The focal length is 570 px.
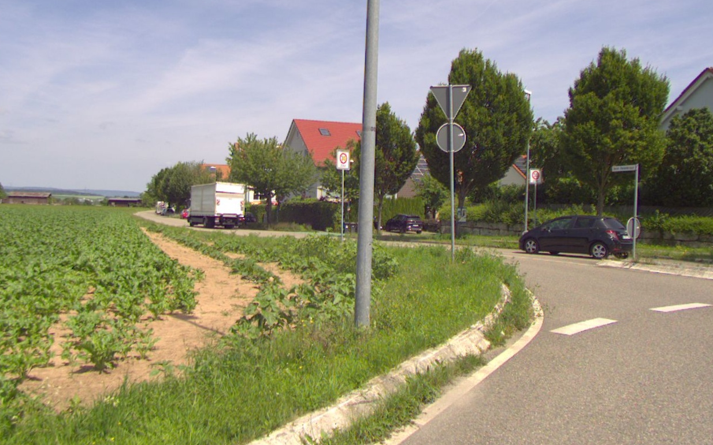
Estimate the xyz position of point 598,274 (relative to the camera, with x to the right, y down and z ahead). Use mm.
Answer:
(5526, 1121, 14133)

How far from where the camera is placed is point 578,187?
34.2m

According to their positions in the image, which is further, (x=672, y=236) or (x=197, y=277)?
(x=672, y=236)

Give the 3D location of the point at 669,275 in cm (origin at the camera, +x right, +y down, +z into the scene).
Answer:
(727, 115, 1458)

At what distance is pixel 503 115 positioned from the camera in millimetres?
29238

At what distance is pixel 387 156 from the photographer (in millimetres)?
39900

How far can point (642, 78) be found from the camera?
24.8m

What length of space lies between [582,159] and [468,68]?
8.25 m

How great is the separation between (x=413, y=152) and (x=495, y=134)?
873 cm

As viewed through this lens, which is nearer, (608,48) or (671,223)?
(608,48)

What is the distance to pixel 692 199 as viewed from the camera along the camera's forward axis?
96.3ft

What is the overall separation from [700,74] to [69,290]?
39.2 metres

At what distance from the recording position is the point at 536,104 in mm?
30369

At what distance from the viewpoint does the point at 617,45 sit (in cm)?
2577

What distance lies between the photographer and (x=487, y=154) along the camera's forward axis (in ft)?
96.1

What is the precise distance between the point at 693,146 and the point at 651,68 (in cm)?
568

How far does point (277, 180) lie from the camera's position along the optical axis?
148 ft

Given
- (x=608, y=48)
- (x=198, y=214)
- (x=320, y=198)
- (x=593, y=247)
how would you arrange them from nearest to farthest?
(x=593, y=247)
(x=608, y=48)
(x=198, y=214)
(x=320, y=198)

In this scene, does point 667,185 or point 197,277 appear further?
point 667,185

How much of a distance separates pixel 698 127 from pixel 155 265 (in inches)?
1041

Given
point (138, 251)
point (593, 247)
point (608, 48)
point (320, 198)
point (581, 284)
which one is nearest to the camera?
point (581, 284)

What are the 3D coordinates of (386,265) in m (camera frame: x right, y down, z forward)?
(0.68, 0.98, 13.88)

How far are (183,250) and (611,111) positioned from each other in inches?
747
